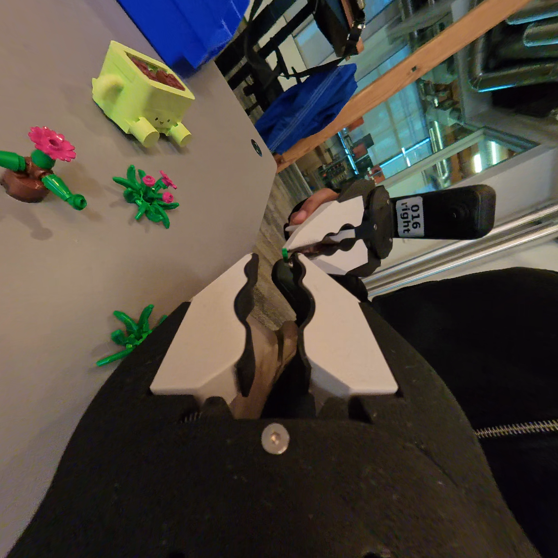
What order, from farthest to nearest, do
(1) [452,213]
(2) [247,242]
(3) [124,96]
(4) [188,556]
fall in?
1. (2) [247,242]
2. (1) [452,213]
3. (3) [124,96]
4. (4) [188,556]

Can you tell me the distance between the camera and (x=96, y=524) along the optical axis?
0.039 m

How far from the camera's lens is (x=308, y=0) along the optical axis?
5.735 feet

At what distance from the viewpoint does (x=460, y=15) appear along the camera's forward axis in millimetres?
2750

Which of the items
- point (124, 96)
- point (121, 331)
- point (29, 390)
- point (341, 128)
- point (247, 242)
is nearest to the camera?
point (29, 390)

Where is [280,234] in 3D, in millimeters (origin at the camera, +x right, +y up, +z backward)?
(10, 440, -2295)

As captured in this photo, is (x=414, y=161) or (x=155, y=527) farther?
(x=414, y=161)

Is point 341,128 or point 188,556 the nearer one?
point 188,556

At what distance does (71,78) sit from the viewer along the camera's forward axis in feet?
0.536

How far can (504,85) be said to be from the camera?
2544mm

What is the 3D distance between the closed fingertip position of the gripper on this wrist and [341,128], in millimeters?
2778

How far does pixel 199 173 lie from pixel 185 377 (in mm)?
245

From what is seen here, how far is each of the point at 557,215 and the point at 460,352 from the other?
332.2cm

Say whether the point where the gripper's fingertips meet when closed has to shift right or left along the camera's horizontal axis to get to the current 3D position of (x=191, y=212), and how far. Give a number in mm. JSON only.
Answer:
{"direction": "left", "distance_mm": 82}

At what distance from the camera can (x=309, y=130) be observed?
6.644 ft

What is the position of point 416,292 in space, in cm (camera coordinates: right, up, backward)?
(16.9, -1.7, -28.8)

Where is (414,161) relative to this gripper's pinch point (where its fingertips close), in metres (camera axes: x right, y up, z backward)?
(2.883, 2.484, -4.836)

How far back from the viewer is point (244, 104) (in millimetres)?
2724

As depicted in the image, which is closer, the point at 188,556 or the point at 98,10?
the point at 188,556

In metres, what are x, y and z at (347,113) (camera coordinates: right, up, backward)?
(0.672, 1.621, -2.289)

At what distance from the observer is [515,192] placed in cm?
242.1

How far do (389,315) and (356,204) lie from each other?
14.4 centimetres

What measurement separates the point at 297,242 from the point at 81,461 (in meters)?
0.144

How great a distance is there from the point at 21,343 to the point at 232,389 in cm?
9.7

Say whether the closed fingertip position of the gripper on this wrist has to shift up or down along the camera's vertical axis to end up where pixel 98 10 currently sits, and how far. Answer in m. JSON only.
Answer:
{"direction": "up", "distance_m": 0.232}

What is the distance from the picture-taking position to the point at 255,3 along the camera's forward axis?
42.63 inches

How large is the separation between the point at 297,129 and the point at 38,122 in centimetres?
192.3
